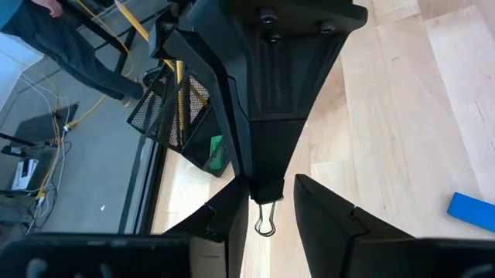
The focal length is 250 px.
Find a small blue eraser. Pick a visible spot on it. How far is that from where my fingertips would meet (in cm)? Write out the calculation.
Where the fingertips would meet: pixel (272, 185), depth ≈ 11.0 cm
Small blue eraser: pixel (469, 209), depth ≈ 19.9 cm
Ahead = object depth - fingertip depth = 19.9 - 11.0 = 8.9 cm
Right of the fingertips ≈ 16.6 cm
Down from the fingertips ≈ 3.6 cm
Straight-line distance = √(ahead² + right² + down²) = √(8.9² + 16.6² + 3.6²) = 19.2 cm
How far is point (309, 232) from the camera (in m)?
0.09
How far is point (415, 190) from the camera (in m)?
0.23
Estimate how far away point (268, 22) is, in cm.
8.3
